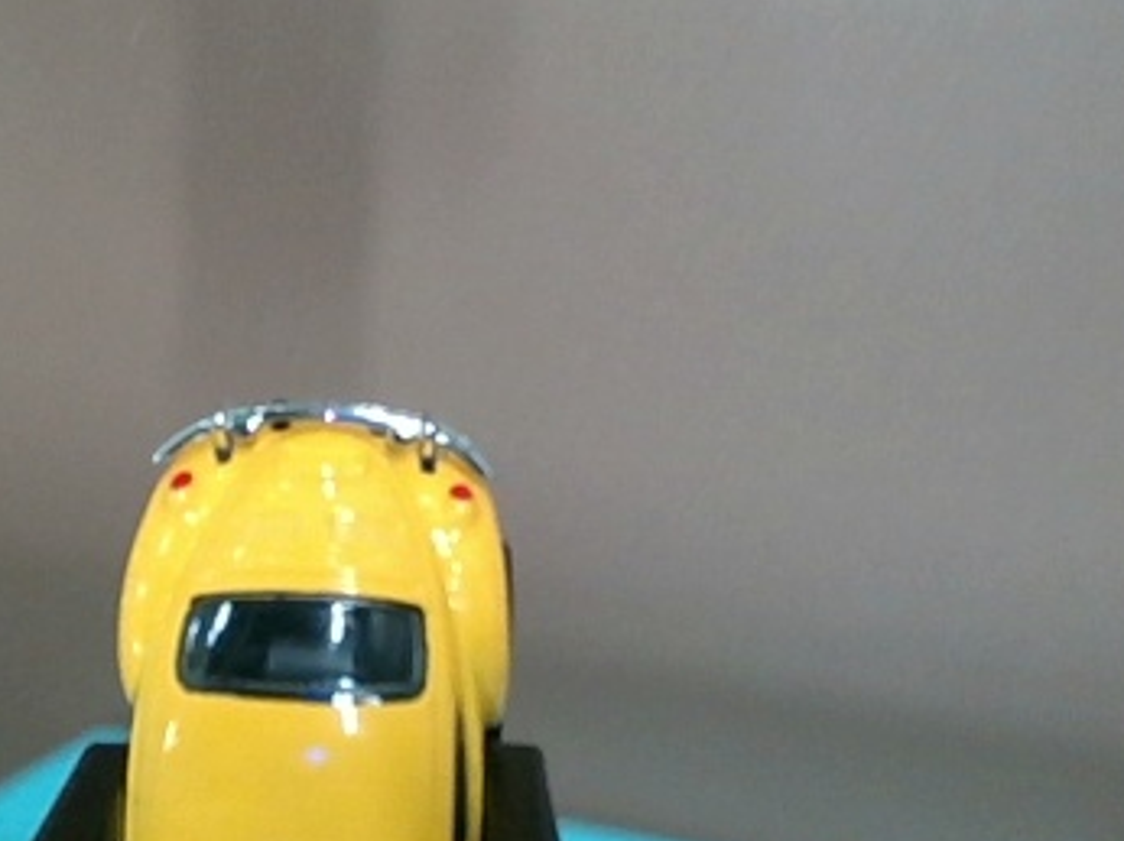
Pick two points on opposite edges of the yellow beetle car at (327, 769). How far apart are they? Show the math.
Actual size ≈ 4.0 cm
Endpoints: (129, 767), (480, 772)
Apparent size = √((480 - 129)² + (772 - 767)²) = 351 px
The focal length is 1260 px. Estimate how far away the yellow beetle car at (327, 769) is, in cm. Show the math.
Distance from the camera = focal length · actual size / apparent size = 1260 · 4.0 / 351 = 14.4 cm
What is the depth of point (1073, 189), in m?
0.305
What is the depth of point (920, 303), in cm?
31.2
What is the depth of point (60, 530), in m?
0.350
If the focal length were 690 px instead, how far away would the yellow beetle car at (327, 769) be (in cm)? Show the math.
Distance from the camera = focal length · actual size / apparent size = 690 · 4.0 / 351 = 7.9 cm
